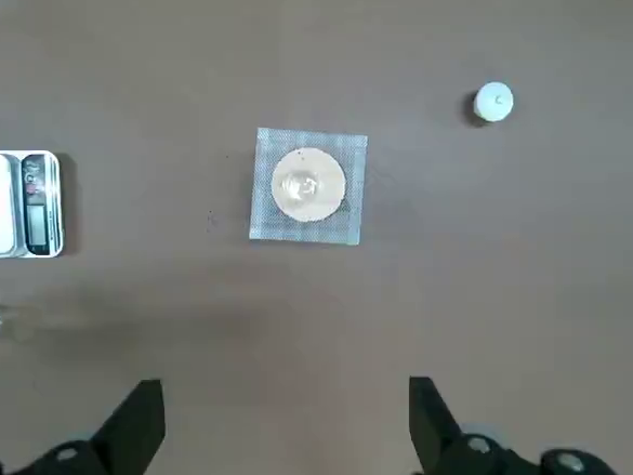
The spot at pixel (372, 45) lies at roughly 59 cm from the camera.
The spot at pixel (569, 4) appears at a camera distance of 59 cm.
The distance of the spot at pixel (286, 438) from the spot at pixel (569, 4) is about 75 cm.
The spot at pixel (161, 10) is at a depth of 58 cm.
